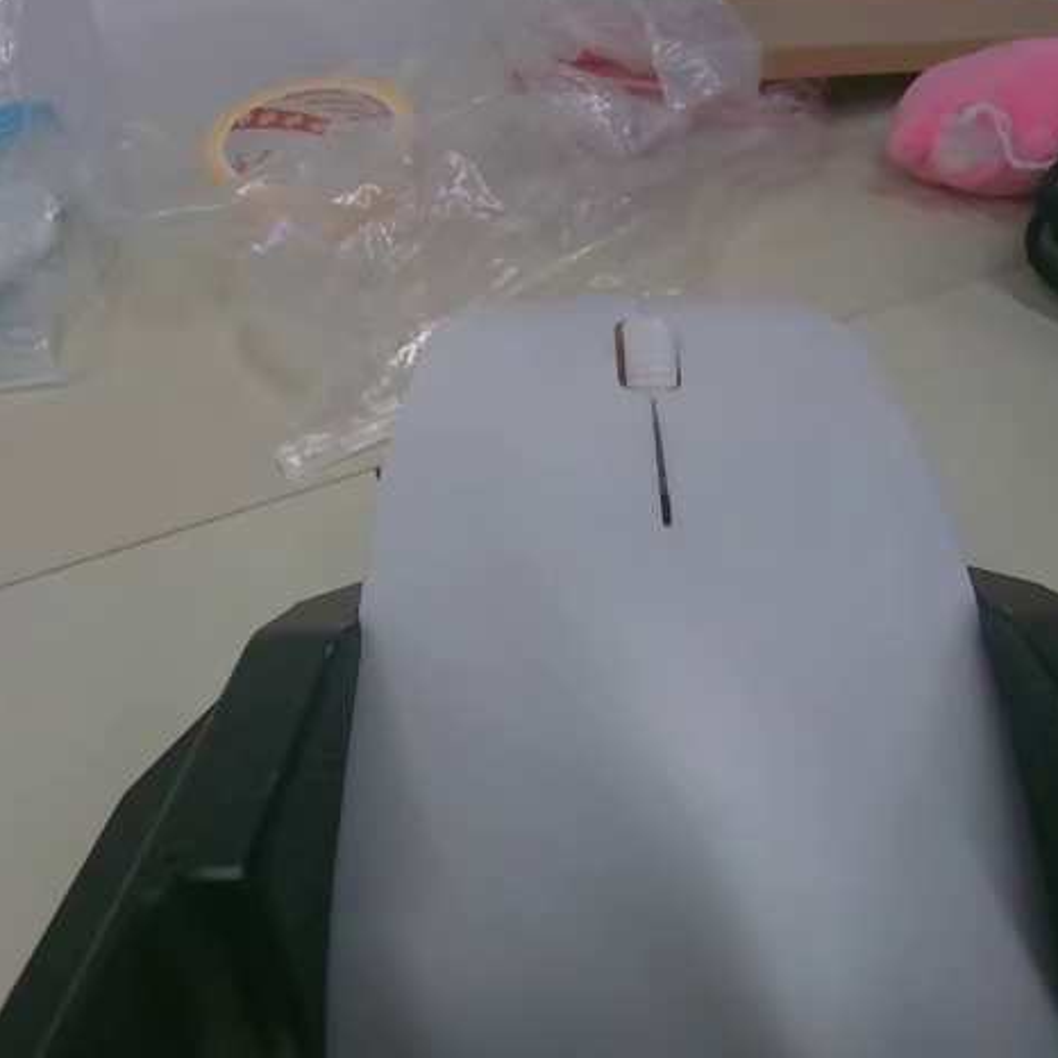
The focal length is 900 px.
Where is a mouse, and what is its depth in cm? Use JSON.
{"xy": [684, 798], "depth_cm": 7.1}
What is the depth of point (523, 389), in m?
0.101
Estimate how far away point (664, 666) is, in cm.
7.7
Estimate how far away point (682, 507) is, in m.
0.088
